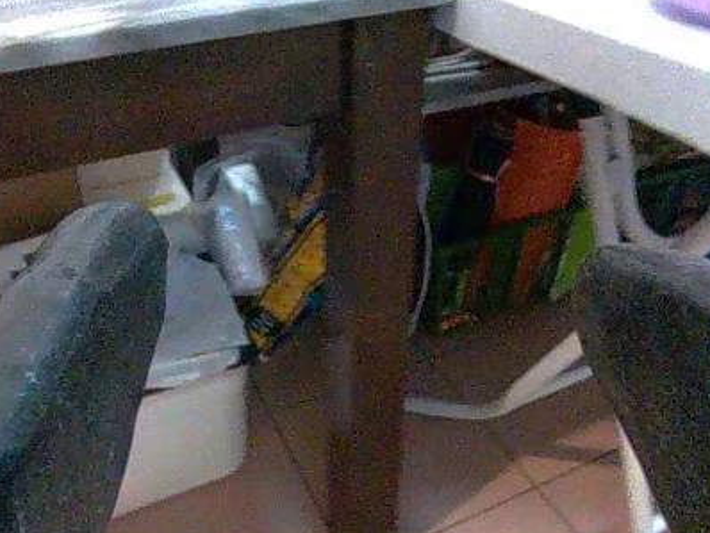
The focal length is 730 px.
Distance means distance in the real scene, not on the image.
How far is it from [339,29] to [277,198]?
60.0cm

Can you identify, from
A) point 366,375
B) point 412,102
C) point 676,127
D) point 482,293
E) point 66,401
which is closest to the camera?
point 66,401

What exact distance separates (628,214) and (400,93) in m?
0.322

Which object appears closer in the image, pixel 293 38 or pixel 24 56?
pixel 24 56

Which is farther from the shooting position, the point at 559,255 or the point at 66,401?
the point at 559,255

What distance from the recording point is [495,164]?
1065 millimetres

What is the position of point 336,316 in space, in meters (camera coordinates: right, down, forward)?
(-0.018, 0.045, 0.681)

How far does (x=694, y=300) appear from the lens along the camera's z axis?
77 mm

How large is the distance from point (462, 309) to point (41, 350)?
1154mm

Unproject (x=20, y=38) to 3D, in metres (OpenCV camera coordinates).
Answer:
(-0.181, -0.123, 0.373)

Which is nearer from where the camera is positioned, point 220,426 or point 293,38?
point 293,38

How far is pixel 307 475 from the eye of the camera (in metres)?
1.003

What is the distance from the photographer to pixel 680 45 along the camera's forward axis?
364 millimetres

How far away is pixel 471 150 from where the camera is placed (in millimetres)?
1067

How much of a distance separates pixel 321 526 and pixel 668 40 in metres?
0.755

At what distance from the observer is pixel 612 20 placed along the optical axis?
1.314 feet

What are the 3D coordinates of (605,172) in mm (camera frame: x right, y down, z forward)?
(241, -92, 693)

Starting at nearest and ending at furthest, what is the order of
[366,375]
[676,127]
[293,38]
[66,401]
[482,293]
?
[66,401]
[676,127]
[293,38]
[366,375]
[482,293]

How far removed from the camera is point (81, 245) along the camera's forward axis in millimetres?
82

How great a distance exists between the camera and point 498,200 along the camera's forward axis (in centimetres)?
109.4

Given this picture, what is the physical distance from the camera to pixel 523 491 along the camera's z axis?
38.96 inches

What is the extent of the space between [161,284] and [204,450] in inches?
35.32

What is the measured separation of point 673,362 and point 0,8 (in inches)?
17.94
